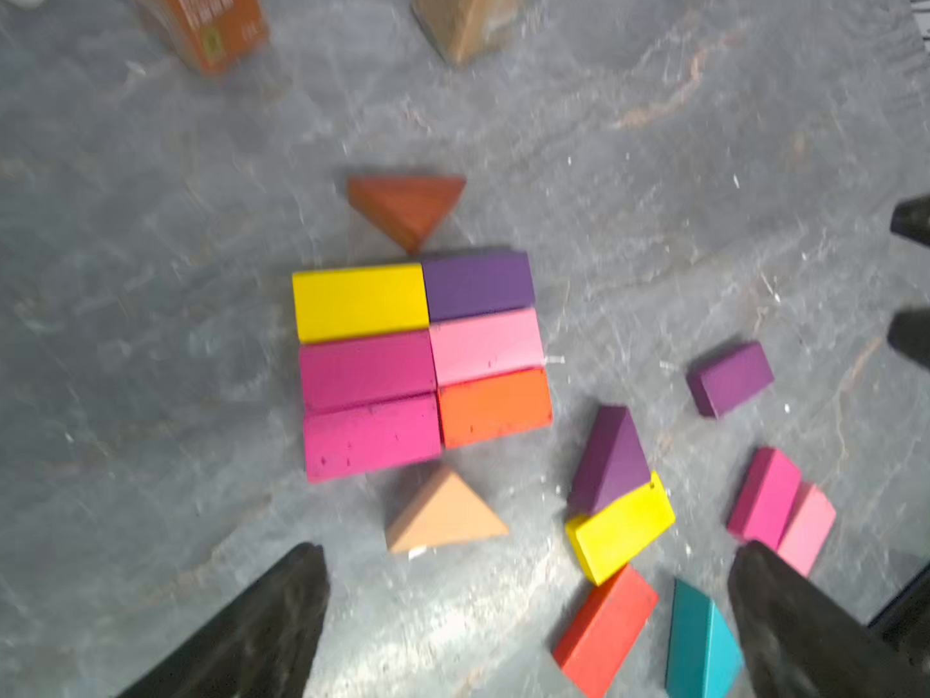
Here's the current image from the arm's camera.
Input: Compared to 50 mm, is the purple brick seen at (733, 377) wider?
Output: Nope
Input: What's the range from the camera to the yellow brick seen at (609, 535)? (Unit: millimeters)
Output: ~238 mm
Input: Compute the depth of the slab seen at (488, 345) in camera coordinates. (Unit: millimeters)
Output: ~230 mm
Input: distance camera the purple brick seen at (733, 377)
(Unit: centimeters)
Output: ~28.6 cm
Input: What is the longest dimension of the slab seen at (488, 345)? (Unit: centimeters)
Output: ~5.9 cm
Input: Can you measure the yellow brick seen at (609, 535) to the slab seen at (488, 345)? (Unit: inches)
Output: ~4.7 in
